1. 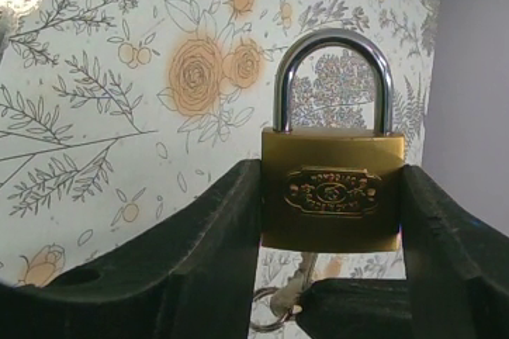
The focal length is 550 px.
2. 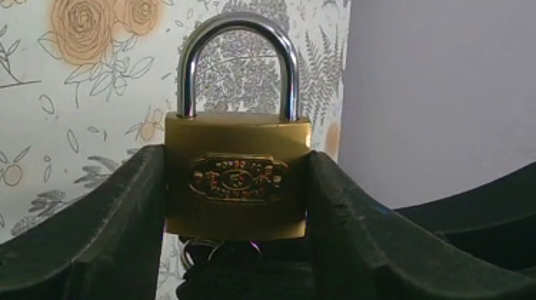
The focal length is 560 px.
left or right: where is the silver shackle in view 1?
Right
